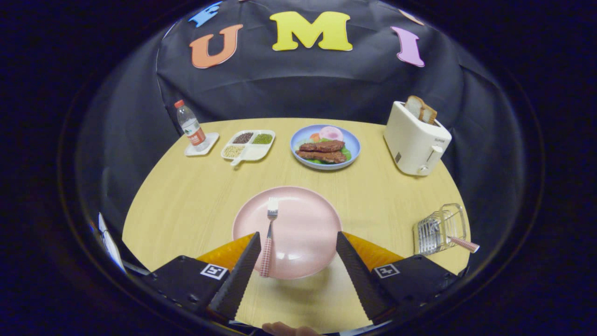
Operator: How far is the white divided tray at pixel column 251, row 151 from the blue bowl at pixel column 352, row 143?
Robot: about 0.307 meters
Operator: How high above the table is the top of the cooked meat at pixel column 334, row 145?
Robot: about 0.047 meters
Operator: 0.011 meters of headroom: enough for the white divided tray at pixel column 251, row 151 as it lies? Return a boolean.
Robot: false
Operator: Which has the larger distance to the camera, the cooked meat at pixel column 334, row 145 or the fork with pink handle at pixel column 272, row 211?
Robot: the cooked meat
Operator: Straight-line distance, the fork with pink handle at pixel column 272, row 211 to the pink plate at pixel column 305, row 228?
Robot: about 0.079 meters
